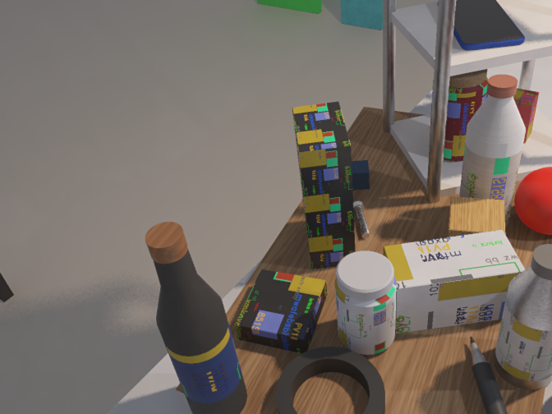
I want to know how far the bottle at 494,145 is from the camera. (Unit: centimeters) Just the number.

64

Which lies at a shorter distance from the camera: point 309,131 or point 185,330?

point 185,330

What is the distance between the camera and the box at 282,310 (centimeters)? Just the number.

63

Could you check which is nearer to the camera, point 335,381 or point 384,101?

point 335,381

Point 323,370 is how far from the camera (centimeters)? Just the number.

60

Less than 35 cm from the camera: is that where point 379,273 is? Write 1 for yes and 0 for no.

0

